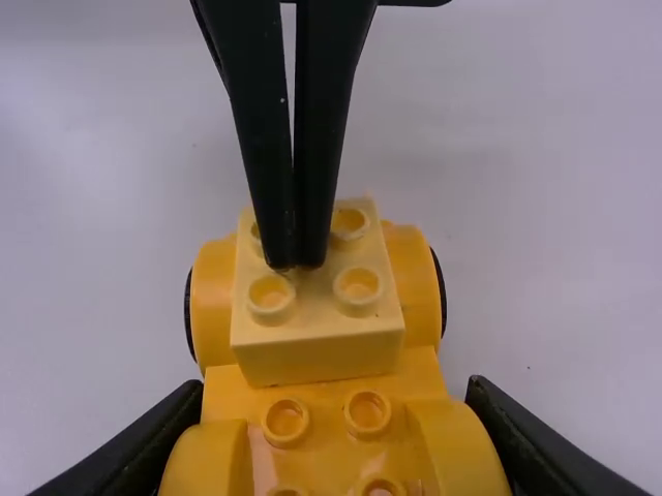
Prompt: Tap the block at pixel (x=327, y=322) on its side farthest from the black wheel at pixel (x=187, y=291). Does it scoot right or left as the camera sees it?
Response: Left.

Prompt: Where would you grab the black wheel, its right or left side, to pull it out toward the nearest side edge of the image?
Response: Left.

